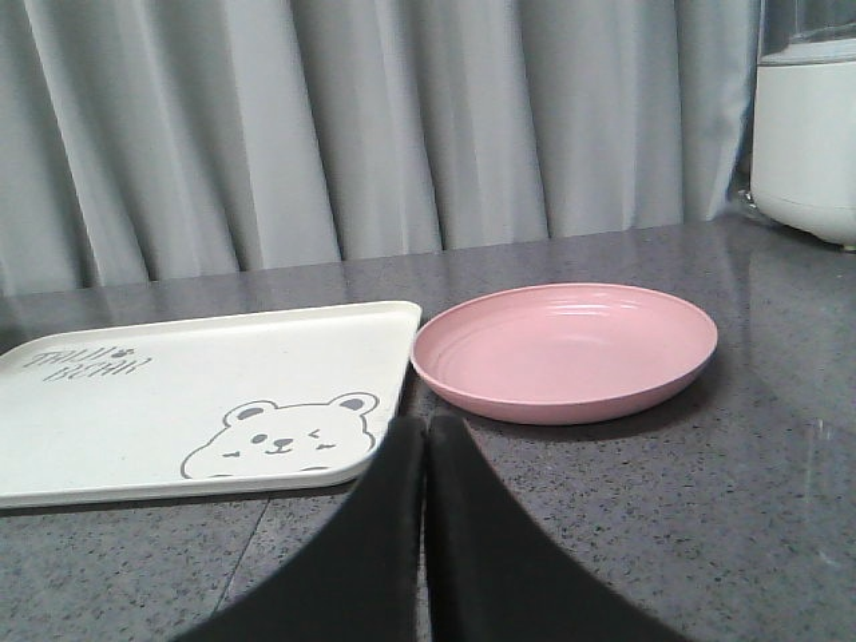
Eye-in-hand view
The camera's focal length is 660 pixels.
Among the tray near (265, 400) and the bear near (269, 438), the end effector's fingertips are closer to the bear.
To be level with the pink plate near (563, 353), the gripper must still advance thirty-two centimetres.
